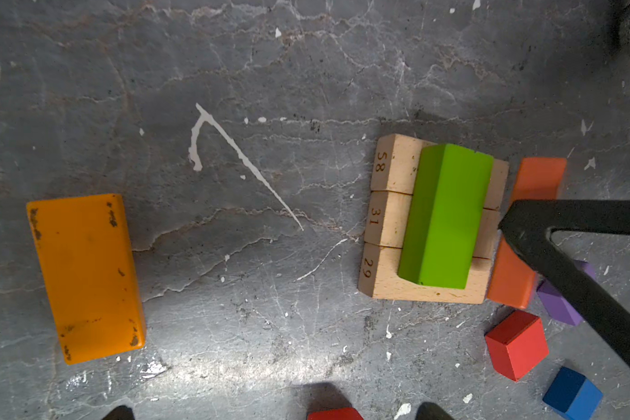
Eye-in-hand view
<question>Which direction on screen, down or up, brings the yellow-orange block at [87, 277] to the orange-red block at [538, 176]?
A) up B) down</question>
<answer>A</answer>
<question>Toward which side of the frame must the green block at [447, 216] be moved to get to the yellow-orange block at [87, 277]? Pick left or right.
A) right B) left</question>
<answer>B</answer>
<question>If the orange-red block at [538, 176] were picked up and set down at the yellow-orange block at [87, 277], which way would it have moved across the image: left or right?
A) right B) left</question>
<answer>B</answer>
